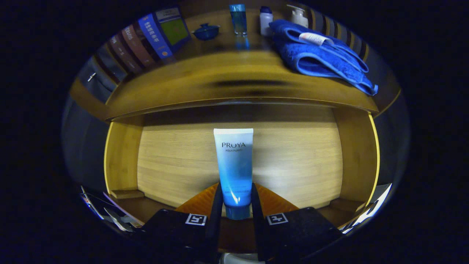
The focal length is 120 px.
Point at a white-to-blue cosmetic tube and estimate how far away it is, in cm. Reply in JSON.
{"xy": [234, 165], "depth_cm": 11.0}
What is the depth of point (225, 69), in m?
0.161
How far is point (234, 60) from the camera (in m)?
0.171
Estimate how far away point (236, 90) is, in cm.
13.9
